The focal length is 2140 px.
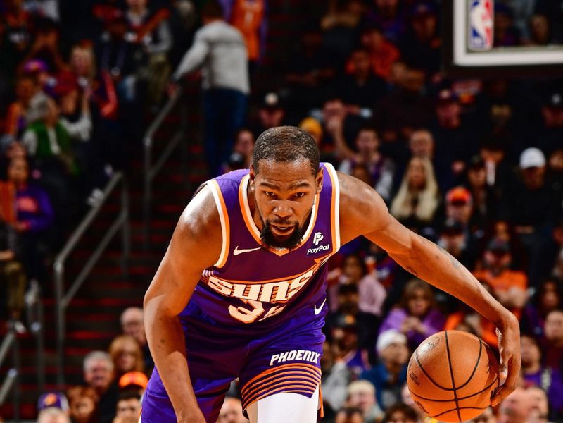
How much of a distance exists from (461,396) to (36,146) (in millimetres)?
11389

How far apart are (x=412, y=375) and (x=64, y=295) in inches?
443

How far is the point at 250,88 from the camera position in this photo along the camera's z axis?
23.4 metres

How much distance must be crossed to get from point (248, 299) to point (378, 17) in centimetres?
1505

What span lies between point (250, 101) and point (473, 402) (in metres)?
14.3

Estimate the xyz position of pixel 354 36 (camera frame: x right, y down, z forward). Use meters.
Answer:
(0.79, -1.89, 23.12)

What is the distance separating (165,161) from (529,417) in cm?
924

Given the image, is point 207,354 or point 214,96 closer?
point 207,354

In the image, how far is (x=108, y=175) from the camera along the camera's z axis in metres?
21.2

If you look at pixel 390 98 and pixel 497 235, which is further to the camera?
pixel 390 98

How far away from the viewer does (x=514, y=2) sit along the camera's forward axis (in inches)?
901

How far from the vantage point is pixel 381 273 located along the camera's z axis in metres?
18.1

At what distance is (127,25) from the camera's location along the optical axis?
74.9 ft

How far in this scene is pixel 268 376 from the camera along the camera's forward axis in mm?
9133

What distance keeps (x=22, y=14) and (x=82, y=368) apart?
6.19m

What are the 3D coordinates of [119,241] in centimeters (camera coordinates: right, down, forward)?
(-161, 30, 2136)

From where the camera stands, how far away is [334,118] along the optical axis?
20.4 m

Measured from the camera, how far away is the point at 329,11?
24.5m

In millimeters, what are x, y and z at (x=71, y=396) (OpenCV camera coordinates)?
(-1574, 1384, 16016)

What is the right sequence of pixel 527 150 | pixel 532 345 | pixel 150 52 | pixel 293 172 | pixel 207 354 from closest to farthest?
pixel 293 172
pixel 207 354
pixel 532 345
pixel 527 150
pixel 150 52

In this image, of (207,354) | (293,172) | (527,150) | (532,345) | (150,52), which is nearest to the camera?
(293,172)

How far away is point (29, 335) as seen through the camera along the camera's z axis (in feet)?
63.2

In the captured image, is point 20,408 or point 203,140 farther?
point 203,140
